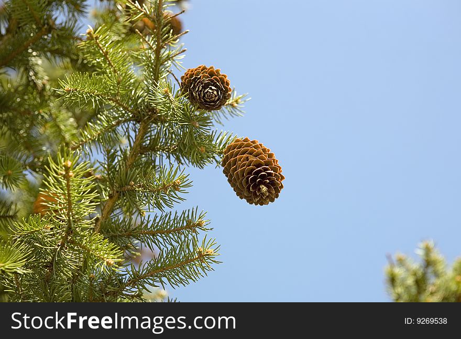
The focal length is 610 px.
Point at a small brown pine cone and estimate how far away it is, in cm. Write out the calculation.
Position in the image: (252, 171)
Edge pixels: (232, 142), (273, 201)
Apparent size = sqrt((273 - 232)^2 + (201 - 142)^2) = 72 px
Physical size ≈ 6.0 cm
Distance = focal length * physical size / apparent size = 610 * 6.0 / 72 = 50.8 cm
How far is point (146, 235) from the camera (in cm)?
53.9
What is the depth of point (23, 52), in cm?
68.2
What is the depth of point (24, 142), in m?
0.676
